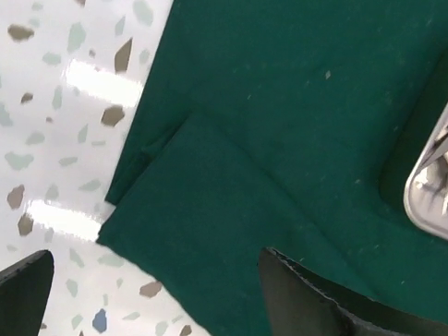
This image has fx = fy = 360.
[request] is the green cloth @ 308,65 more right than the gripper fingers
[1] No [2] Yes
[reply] [2]
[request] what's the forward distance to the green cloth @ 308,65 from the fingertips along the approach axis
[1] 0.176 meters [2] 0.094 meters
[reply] [1]
